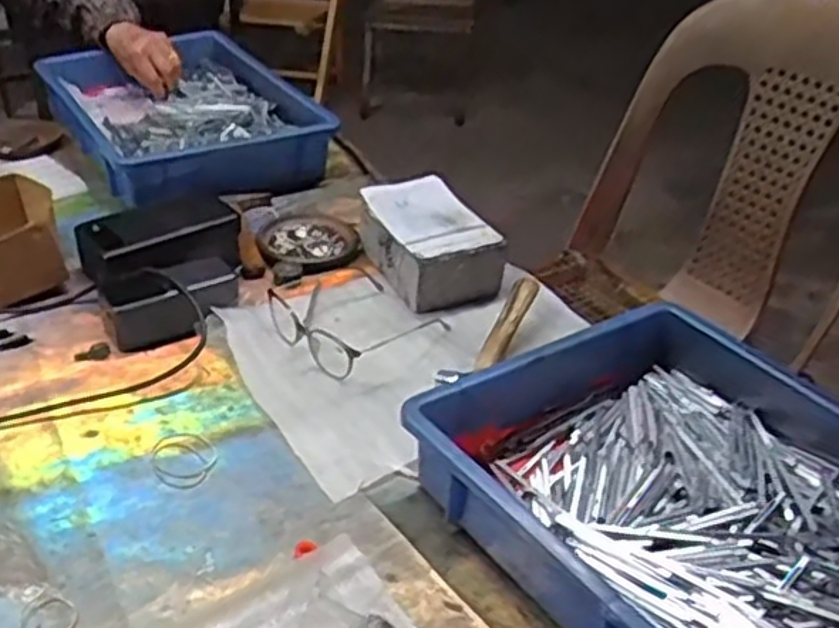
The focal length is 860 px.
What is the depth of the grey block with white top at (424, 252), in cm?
92.4
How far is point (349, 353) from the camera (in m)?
0.831
